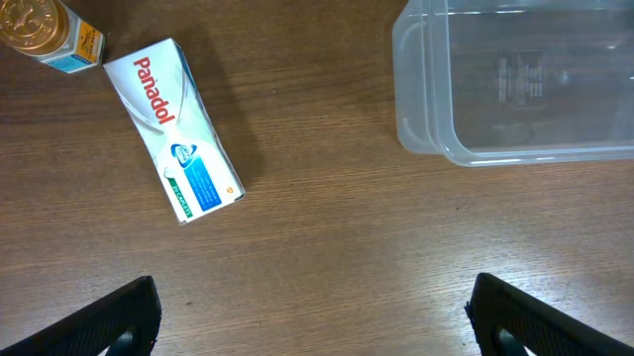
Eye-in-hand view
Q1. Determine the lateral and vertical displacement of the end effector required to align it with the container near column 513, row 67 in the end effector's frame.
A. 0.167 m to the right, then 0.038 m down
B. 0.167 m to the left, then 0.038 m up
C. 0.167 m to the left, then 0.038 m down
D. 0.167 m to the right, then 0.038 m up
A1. D

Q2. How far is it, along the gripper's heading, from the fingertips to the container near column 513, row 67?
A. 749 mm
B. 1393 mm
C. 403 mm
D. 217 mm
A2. D

